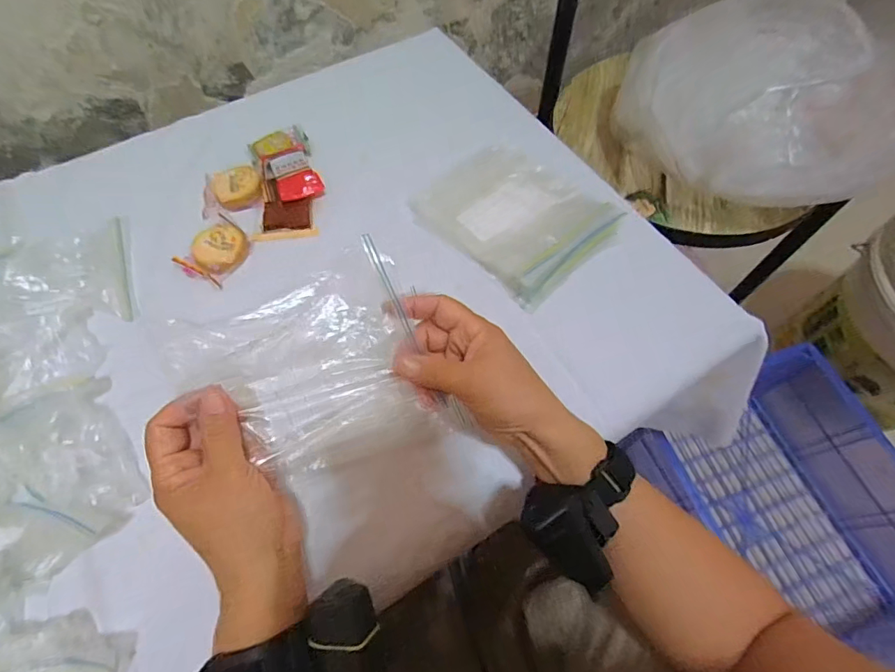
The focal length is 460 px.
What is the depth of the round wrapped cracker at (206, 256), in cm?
45.1
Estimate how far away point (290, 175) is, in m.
0.488
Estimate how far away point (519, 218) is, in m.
0.467
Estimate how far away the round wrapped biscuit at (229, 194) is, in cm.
48.8
